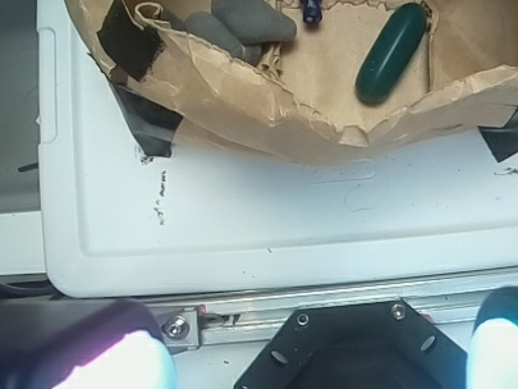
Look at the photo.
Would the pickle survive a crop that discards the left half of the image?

Yes.

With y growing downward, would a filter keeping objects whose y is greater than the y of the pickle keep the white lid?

Yes.

